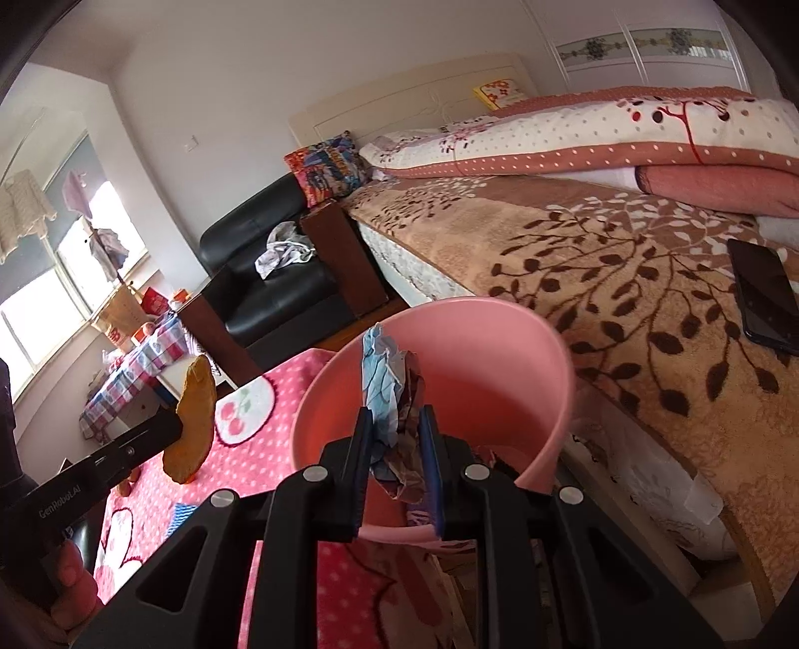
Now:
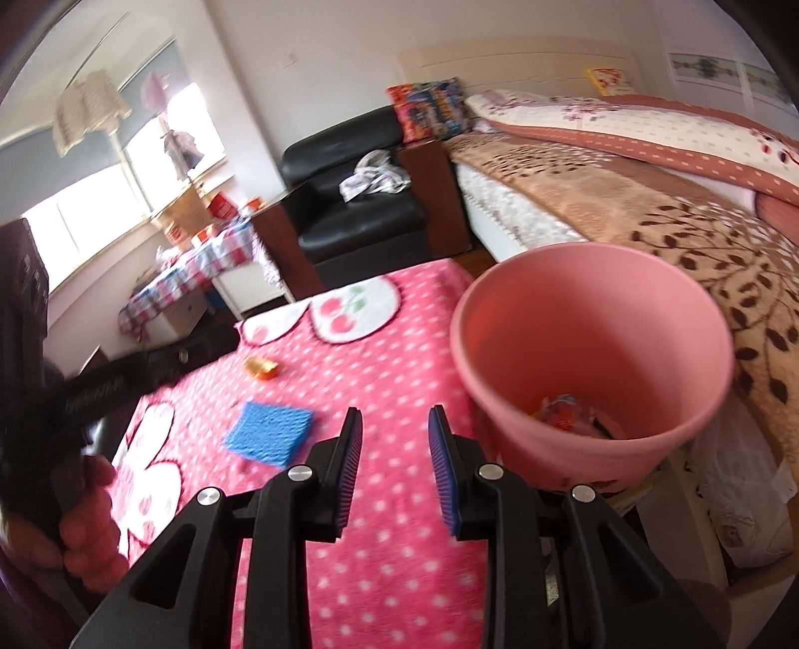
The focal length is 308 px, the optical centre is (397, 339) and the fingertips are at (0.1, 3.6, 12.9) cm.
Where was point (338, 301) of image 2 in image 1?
[232, 404]
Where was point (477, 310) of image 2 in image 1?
[318, 407]
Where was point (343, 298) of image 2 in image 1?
[235, 401]
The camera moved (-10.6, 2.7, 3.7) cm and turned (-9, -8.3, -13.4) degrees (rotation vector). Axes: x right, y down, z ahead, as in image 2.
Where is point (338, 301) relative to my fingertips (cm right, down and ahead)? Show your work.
Match in image 1: (232, 404)
Lens distortion: too large to triangulate
Depth ~ 37.2 cm
Right of the camera = (x - centre x) * depth / focal length = (338 - 397) * 37.2 / 308 = -7.1 cm
Down from the camera = (y - centre y) * depth / focal length = (301 - 339) * 37.2 / 308 = -4.6 cm
Offset = (right, down, depth) - fingertips = (-7.1, -4.6, 37.2) - (0.1, 3.6, 12.9) = (-7.2, -8.2, 24.3) cm
Would closing now pinch that exact spot? no
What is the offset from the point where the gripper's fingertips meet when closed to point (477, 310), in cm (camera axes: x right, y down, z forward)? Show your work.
Match in image 1: (318, 407)
Lens distortion: small
With the camera's turn undone = (318, 407) rotated by (9, 8.3, 13.4) degrees = (357, 343)
Shift in x = 357 - 477 = -120 px
Pixels from centre = 357 - 397 = -40 px
Depth = (focal length * move right - pixels from centre * move ahead) / shift = (308 * (-10.6) - (-40) * 3.7) / (-120) = (-3264.8 - (-148)) / (-120) = -3116.8 / (-120) = 26.0 cm
Right of the camera ~ 7.0 cm
Down from the camera ~ -2.4 cm
Offset = (right, down, depth) - fingertips = (7.0, -2.4, 26.0) - (0.1, 3.6, 12.9) = (6.9, -6.0, 13.1) cm
Would closing now pinch that exact spot? no
